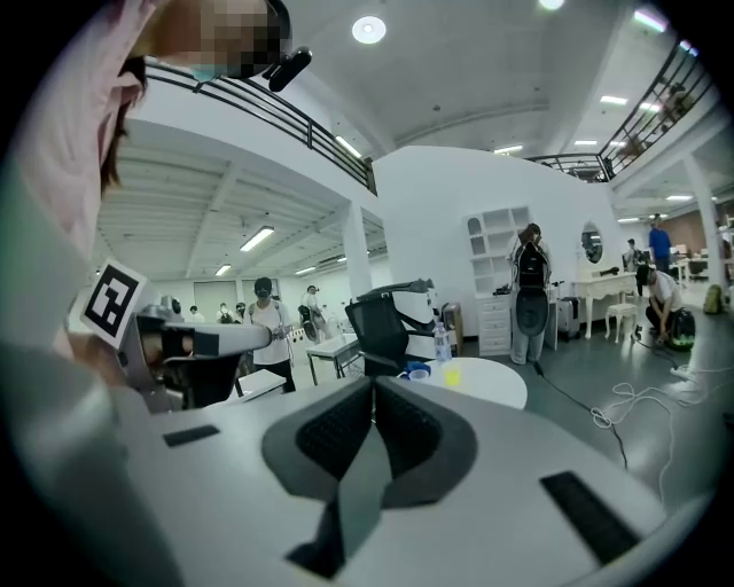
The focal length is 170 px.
1. Report the depth value at pixel column 500, row 166. Report lengths in metres.
That's 1.96 m.
2. Find a black office chair. Give the pixel, then the depth in metres.
column 391, row 321, 1.43 m
3. nearer the camera? pixel column 219, row 286 or pixel column 390, row 318
The closer one is pixel column 390, row 318.
